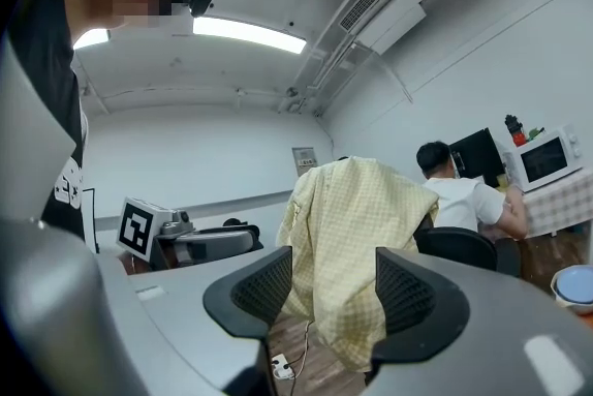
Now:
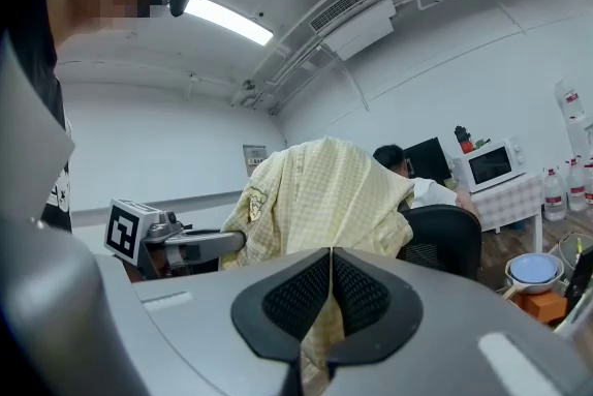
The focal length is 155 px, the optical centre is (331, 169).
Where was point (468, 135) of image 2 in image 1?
[520, 125]
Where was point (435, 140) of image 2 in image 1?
[485, 131]
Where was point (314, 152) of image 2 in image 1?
[340, 172]
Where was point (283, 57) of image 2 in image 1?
[320, 60]
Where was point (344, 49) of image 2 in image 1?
[379, 43]
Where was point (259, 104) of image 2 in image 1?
[304, 108]
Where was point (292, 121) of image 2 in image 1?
[337, 121]
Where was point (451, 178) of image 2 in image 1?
[505, 173]
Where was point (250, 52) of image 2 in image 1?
[288, 61]
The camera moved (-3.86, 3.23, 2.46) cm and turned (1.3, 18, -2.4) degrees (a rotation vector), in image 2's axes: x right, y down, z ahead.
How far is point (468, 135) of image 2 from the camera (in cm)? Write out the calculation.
Match in image 1: (520, 125)
Lens distortion: too large to triangulate
Estimated depth ≈ 87.7 cm
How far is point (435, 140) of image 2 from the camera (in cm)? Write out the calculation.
Match in image 1: (485, 131)
Lens distortion: too large to triangulate
Estimated depth ≈ 128.2 cm
